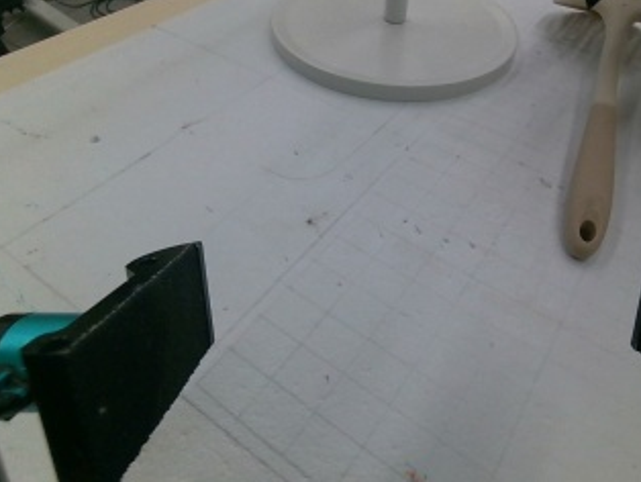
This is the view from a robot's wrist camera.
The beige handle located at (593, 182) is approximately 2.3 cm in width.
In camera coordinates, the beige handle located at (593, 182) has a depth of 25.5 cm.
